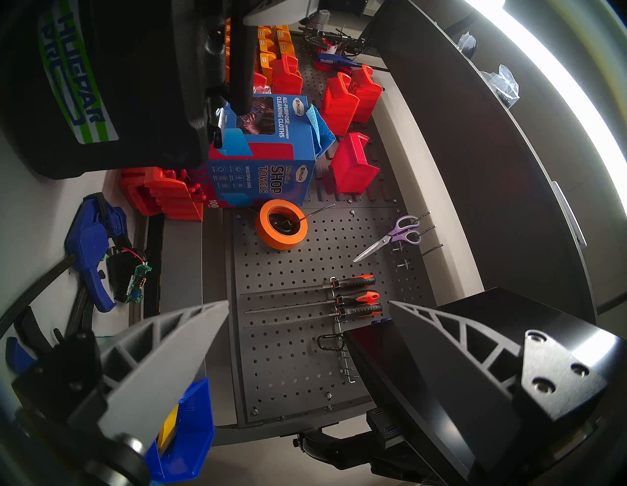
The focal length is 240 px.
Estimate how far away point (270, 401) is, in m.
0.44
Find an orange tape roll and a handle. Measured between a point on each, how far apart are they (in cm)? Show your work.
Orange tape roll: pixel (273, 238), depth ≈ 50.9 cm
Handle: pixel (362, 281), depth ≈ 54.7 cm
Gap in the image plane ≈ 22.3 cm
Depth gap = 54.7 - 50.9 = 3.8 cm
Distance = sqrt(gap in the image plane^2 + depth gap^2) = sqrt(22.3^2 + 3.8^2) = 22.6 cm
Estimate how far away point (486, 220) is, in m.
0.59
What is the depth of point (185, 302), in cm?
44.4
